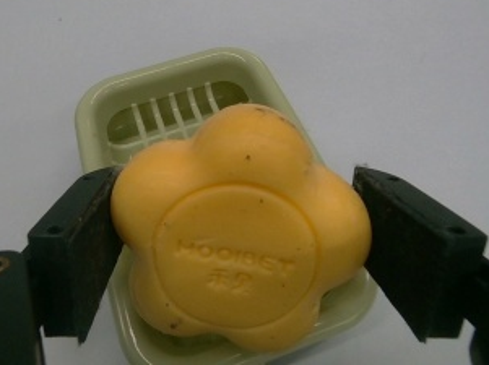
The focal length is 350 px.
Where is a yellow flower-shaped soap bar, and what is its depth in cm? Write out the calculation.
Location: (242, 223)
Endpoints: (150, 147), (312, 324)
Apparent size = √((312 − 150)² + (324 − 147)²) = 240 px
Physical size ≈ 5.4 cm
Depth = focal length × physical size / apparent size = 350 × 5.4 / 240 = 7.9 cm
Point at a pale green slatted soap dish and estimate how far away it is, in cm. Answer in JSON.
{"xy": [148, 106], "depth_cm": 16.0}
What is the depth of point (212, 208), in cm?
7.3
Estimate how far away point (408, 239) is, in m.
0.074
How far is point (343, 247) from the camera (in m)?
0.074
